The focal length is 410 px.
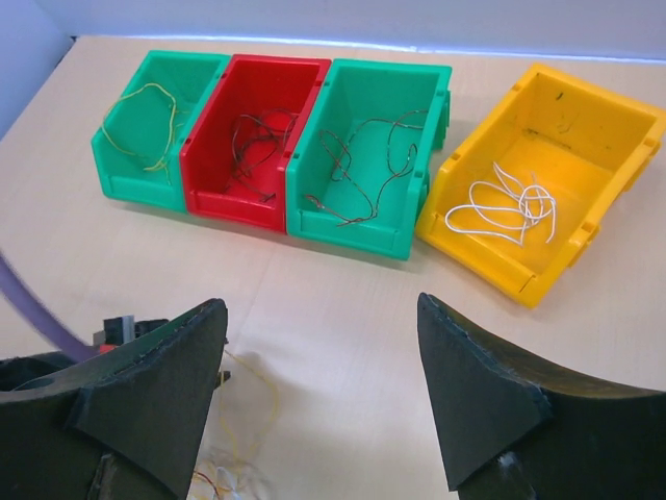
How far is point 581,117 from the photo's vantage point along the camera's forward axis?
0.36 meters

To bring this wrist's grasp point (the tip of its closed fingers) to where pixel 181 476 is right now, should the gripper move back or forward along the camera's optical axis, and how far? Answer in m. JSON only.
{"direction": "back", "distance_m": 0.042}

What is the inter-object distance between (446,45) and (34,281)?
0.57 metres

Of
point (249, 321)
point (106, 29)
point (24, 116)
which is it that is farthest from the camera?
point (106, 29)

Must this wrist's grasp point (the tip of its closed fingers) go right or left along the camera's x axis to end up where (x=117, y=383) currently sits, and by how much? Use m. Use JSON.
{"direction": "left", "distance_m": 0.036}

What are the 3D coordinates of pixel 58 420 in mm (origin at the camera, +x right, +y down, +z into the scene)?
(-41, 25, 60)

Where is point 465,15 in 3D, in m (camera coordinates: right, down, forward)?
(0.148, -0.268, 0.460)

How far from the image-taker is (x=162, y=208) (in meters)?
0.49

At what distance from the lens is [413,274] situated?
1.271 ft

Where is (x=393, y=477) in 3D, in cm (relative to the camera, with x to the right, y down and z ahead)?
(4.6, 17.5, 31.9)

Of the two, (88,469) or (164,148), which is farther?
(164,148)

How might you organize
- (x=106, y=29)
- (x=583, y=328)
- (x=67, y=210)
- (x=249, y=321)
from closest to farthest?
1. (x=583, y=328)
2. (x=249, y=321)
3. (x=67, y=210)
4. (x=106, y=29)

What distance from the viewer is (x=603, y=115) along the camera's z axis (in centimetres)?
34.1

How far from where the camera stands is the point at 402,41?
0.52 m

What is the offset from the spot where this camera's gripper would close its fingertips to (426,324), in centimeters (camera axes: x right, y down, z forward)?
(3.6, 0.5, -1.1)

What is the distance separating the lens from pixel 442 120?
0.40m

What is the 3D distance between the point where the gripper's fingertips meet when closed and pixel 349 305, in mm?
241

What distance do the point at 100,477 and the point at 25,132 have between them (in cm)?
72.0

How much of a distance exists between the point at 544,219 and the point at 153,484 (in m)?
0.38

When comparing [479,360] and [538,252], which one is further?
[538,252]

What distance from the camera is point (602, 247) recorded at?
360mm

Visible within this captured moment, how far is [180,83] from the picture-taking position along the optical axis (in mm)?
519

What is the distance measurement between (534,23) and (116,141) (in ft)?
1.58

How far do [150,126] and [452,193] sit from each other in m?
0.38

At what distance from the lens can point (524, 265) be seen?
1.171 feet

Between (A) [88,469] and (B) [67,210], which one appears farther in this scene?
(B) [67,210]

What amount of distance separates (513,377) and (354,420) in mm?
292
